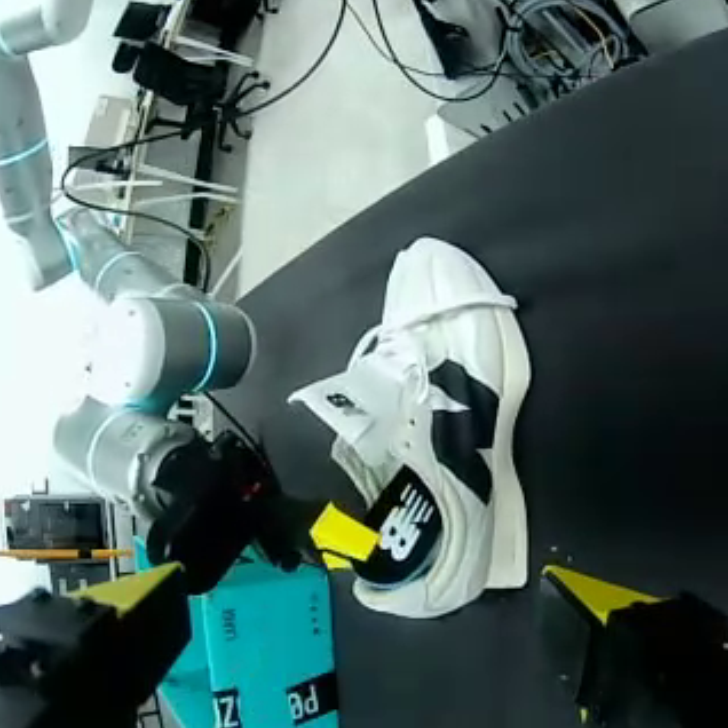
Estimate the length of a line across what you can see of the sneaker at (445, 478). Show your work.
Physical span ≈ 23.6 cm
Opposite edges: (384, 300), (483, 588)
Apparent span = sqrt((483 - 384)^2 + (588 - 300)^2) = 305 px
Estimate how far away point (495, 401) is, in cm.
32.9
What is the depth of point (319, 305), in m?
0.59
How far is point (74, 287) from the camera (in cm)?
282.0
